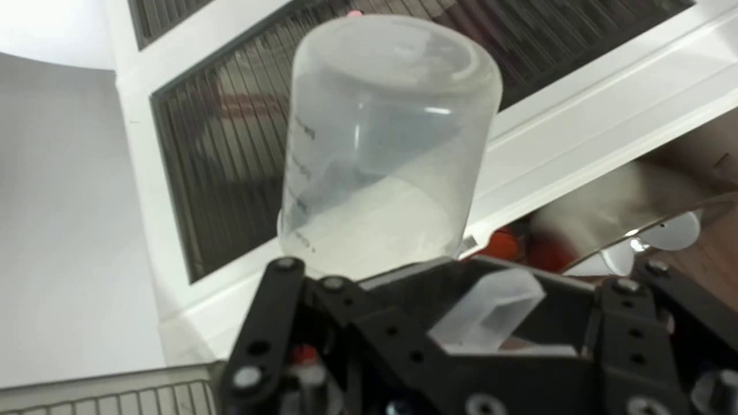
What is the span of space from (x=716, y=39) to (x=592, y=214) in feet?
0.484

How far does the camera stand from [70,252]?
808mm

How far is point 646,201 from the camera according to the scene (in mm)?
334

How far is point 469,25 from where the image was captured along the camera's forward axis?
314 millimetres

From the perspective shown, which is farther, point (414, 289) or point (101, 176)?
point (101, 176)

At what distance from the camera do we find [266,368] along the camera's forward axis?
0.087 meters

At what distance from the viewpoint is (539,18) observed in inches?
11.62

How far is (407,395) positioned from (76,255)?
3.016 feet

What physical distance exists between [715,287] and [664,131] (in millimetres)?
323

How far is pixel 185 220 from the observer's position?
344 millimetres

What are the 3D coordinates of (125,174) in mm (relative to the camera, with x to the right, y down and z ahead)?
(-472, -68, 818)

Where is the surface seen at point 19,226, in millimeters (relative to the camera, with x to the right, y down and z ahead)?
(-717, 36, 865)

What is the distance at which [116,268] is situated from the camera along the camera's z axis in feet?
2.524

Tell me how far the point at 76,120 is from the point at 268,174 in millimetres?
796

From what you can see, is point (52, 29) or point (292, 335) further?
point (52, 29)

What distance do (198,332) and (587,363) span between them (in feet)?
0.936

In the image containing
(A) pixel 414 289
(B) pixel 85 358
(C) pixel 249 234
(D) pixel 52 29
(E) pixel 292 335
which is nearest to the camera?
(E) pixel 292 335

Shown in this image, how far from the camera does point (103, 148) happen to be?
85.2 centimetres

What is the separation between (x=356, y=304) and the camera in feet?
0.352

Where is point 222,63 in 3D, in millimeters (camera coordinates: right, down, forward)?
(-133, -131, 380)

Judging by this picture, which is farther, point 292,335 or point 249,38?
point 249,38

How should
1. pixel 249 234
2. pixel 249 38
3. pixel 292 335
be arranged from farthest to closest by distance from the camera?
pixel 249 38 > pixel 249 234 > pixel 292 335

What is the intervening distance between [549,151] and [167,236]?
0.294 m
